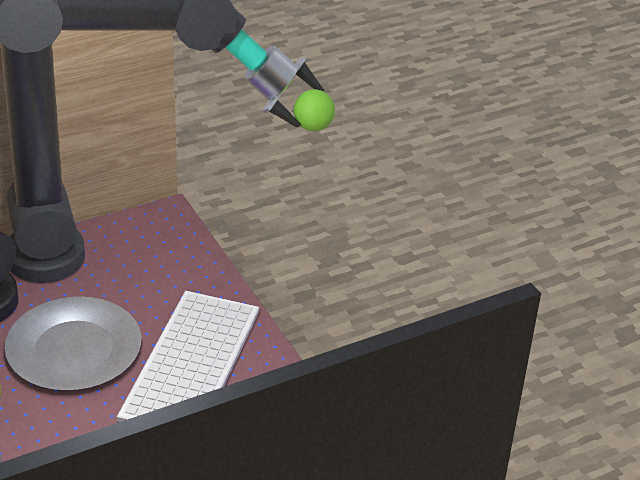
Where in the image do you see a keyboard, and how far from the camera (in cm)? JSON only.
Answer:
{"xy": [191, 353], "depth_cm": 216.6}

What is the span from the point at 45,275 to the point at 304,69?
555mm

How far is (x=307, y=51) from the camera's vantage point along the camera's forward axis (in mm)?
4674

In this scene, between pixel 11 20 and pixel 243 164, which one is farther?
pixel 243 164

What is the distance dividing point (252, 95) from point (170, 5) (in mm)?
2297

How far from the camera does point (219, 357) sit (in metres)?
2.16

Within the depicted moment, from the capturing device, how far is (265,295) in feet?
12.15

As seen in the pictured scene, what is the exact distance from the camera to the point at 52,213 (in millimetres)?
2229

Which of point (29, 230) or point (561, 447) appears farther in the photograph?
point (561, 447)

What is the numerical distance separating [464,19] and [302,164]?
3.509ft

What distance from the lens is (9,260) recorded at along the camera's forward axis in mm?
2191

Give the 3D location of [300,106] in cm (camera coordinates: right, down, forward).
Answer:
(-3.3, -22.4, 229.5)

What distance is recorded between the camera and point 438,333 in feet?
4.78

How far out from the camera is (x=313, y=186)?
4.09 metres

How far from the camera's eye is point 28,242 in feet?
7.38

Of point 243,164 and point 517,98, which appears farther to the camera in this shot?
point 517,98

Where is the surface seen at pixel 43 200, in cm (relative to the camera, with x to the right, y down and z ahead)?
(-45.0, -6.4, 222.8)

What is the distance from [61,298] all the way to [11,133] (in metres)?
0.29
